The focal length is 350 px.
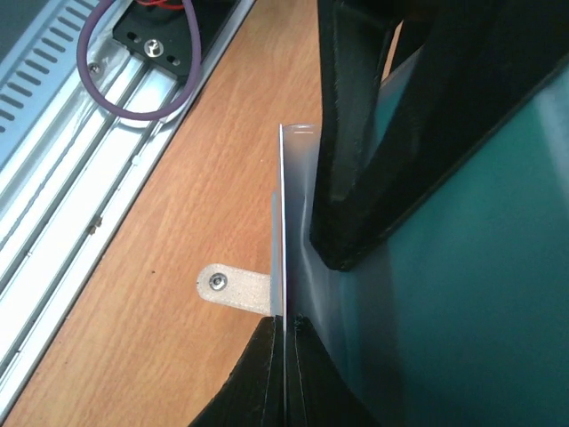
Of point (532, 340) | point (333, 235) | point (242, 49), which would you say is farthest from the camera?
point (242, 49)

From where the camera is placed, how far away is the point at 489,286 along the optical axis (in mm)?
57

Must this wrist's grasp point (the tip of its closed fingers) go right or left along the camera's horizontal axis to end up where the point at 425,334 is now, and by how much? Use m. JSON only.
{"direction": "right", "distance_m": 0.027}

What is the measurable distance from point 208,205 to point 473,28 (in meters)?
0.26

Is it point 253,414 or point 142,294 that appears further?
point 142,294

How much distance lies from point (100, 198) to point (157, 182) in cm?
4.4

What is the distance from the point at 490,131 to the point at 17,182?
0.30 metres

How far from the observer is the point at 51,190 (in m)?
0.26

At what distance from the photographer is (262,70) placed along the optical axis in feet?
1.05

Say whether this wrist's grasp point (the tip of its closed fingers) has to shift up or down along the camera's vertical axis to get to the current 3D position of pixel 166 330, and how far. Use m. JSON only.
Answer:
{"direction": "down", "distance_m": 0.059}

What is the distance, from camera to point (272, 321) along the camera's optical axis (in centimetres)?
8.7

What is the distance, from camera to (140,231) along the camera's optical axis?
0.27m

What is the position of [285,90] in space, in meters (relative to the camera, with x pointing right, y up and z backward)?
(0.004, 0.112, -0.325)

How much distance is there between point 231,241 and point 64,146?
14.9 centimetres

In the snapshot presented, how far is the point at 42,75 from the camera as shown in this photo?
0.27 m

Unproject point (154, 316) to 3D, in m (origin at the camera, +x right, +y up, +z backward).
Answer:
(-0.099, -0.081, -0.269)

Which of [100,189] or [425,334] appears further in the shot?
[100,189]

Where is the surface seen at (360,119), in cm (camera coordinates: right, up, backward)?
(1.9, 2.2, -8.6)

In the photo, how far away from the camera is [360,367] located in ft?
0.28

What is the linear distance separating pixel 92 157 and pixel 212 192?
9.7 cm

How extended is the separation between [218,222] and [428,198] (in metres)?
0.24

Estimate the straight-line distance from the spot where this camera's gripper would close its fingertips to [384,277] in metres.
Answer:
0.03

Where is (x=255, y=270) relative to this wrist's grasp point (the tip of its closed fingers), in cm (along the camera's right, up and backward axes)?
(-2.3, -1.6, -19.9)

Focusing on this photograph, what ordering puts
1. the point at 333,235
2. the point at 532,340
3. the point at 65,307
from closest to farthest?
1. the point at 532,340
2. the point at 333,235
3. the point at 65,307

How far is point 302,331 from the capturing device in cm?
8.1

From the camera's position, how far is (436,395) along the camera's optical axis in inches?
2.53

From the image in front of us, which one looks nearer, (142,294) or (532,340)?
(532,340)
